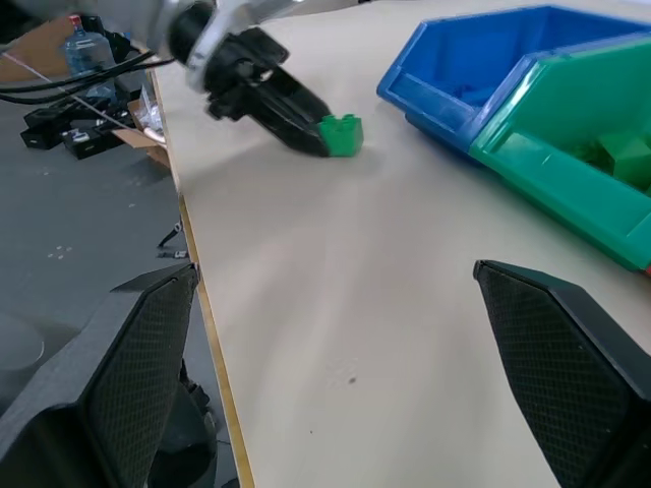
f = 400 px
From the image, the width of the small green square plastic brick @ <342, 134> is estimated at 3 cm.
